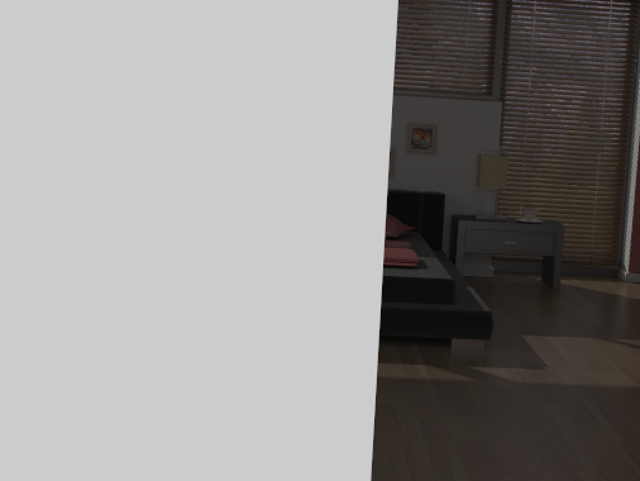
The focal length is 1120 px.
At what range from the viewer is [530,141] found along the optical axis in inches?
309

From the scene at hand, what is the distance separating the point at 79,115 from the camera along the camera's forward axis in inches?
51.2

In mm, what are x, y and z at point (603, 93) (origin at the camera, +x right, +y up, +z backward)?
(2024, 1055, -7863)

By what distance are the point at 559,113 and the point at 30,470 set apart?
6.88 metres

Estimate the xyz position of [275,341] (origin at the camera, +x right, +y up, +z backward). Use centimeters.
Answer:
(-5, -12, -133)

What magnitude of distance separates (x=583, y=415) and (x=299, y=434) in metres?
3.01

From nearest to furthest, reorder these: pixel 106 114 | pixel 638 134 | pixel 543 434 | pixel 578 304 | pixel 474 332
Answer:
pixel 106 114 < pixel 543 434 < pixel 474 332 < pixel 578 304 < pixel 638 134

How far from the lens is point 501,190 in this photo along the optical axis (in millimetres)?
7483

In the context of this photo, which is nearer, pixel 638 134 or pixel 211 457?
pixel 211 457

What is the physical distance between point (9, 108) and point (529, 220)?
6.25 metres

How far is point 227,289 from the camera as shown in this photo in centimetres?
132

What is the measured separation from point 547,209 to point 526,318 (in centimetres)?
194

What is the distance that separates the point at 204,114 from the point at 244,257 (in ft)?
0.56

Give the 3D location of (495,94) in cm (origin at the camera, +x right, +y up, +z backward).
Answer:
(123, 103, -784)

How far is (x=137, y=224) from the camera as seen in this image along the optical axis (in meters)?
1.31

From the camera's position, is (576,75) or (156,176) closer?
(156,176)

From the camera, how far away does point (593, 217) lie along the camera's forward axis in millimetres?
7914

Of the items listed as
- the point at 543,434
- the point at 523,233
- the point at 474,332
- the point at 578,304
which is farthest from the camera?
the point at 523,233

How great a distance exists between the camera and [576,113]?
7820mm

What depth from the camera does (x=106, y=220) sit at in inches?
51.7

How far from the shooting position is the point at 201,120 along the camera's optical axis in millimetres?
1299

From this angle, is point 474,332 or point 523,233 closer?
point 474,332

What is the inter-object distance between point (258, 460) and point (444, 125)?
251 inches
